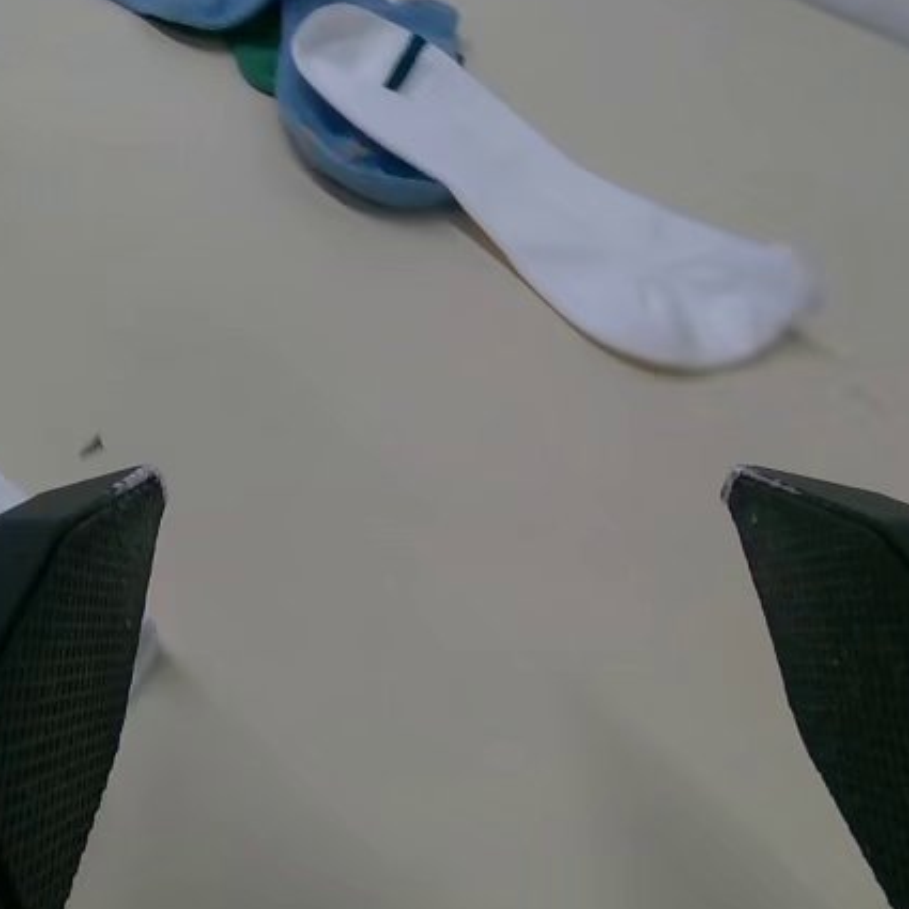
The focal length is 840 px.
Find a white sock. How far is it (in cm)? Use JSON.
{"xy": [649, 281], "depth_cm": 30.2}
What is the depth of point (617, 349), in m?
0.280
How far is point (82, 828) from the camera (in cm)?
7.6
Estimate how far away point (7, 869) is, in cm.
6.1
